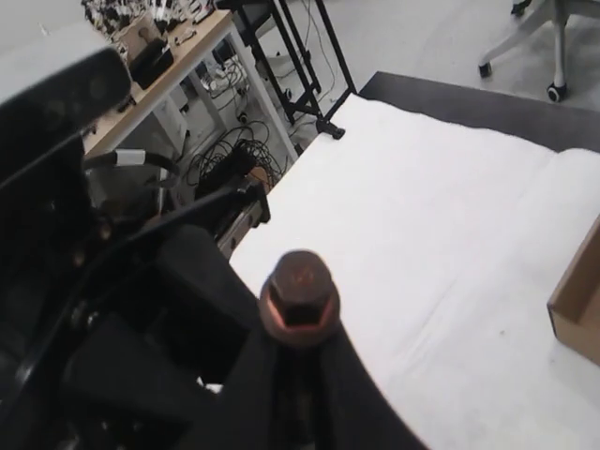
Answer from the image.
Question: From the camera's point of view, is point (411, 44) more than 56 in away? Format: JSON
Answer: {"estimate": true}

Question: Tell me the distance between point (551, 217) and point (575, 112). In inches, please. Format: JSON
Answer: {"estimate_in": 6.1}

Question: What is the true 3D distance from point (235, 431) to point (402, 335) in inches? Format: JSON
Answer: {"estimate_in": 16.2}

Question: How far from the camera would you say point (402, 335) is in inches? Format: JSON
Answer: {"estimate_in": 18.3}

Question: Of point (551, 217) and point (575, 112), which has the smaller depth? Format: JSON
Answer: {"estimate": "point (551, 217)"}

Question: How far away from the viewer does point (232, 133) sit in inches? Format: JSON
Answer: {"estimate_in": 87.5}

